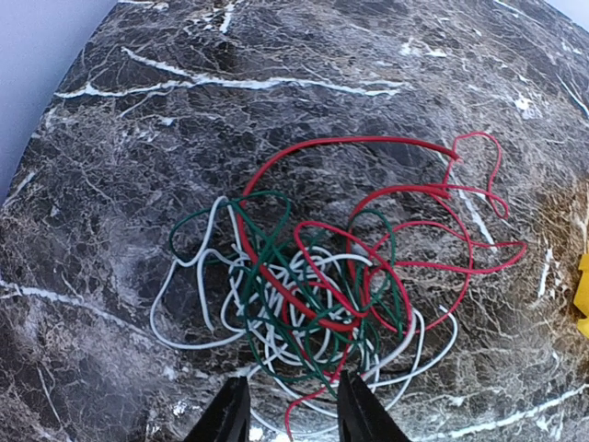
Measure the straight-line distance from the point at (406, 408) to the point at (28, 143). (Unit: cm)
34.2 centimetres
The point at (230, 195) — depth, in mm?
187 millimetres
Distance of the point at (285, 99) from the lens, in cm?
20.3 centimetres
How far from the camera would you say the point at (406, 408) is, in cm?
15.9 centimetres
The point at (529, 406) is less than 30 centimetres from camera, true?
yep
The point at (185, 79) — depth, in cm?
20.7 centimetres
